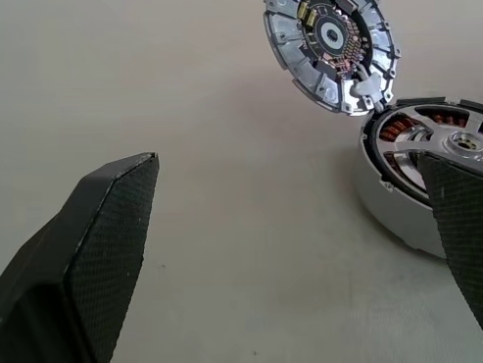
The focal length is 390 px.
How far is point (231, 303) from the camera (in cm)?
14.5
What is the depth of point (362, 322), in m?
0.140
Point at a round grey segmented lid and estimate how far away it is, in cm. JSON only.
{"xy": [327, 28], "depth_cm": 19.5}
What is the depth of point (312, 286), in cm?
15.1
